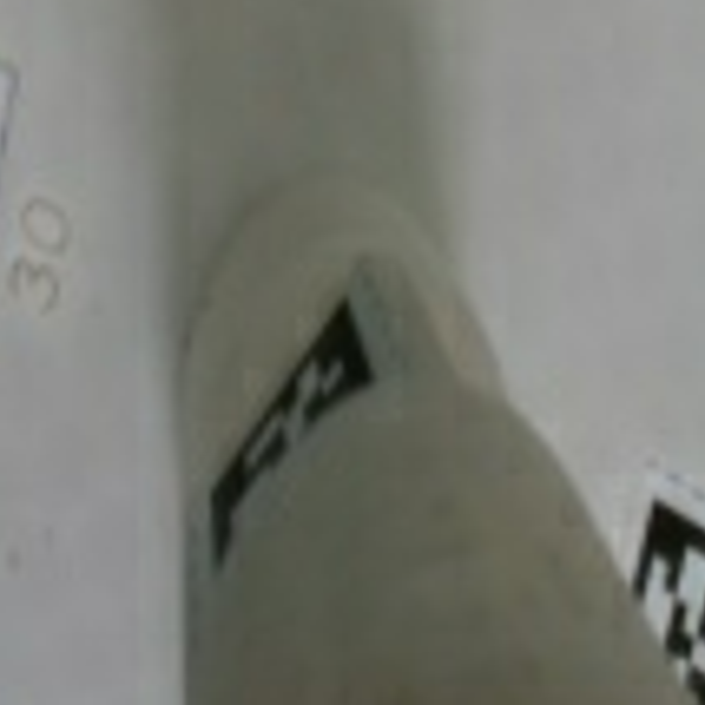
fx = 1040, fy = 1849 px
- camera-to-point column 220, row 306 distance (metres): 0.143
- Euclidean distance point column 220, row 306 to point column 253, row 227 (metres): 0.009
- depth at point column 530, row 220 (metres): 0.157
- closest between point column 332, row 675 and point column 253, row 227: point column 332, row 675
